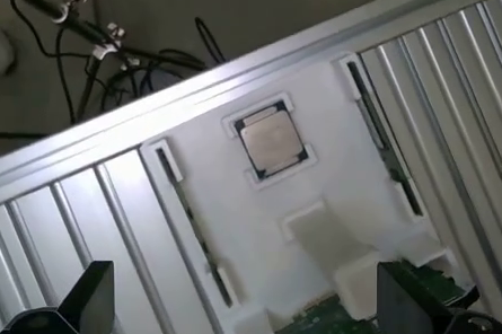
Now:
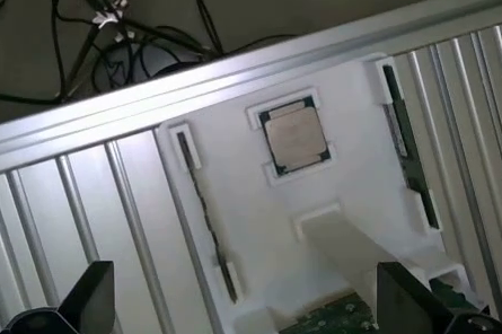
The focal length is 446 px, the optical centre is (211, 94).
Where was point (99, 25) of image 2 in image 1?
[99, 57]
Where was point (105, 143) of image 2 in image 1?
[94, 167]
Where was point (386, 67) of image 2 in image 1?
[350, 63]
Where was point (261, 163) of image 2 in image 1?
[242, 169]
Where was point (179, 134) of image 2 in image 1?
[158, 150]
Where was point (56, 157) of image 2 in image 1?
[50, 184]
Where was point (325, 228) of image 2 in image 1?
[308, 226]
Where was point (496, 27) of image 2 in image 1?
[461, 12]
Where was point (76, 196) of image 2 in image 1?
[72, 220]
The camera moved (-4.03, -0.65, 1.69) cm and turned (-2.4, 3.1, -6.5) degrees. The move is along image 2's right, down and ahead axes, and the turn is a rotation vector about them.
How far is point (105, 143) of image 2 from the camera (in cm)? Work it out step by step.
Match in image 1: (94, 167)
Lens distortion: small
With the camera's turn undone = (94, 167) rotated by (2.4, -3.1, 6.5) degrees = (62, 134)
Shift in x = 62 - 105 = -43 px
Pixels from centre = 62 - 211 = -149 px
Depth = (focal length * move right - pixels from centre * move ahead) / shift = (446 * (-4.03) - (-149) * 1.69) / (-43) = (-1797.38 - (-251.81)) / (-43) = -1545.57 / (-43) = 35.9 cm
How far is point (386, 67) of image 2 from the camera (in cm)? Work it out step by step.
Match in image 1: (350, 63)
Lens distortion: small
With the camera's turn undone = (350, 63) rotated by (2.4, -3.1, 6.5) degrees = (328, 59)
Shift in x = 328 - 386 = -58 px
Pixels from centre = 328 - 211 = 117 px
Depth = (focal length * move right - pixels from centre * move ahead) / shift = (446 * (-4.03) - 117 * 1.69) / (-58) = (-1797.38 - 197.73) / (-58) = -1995.11 / (-58) = 34.4 cm
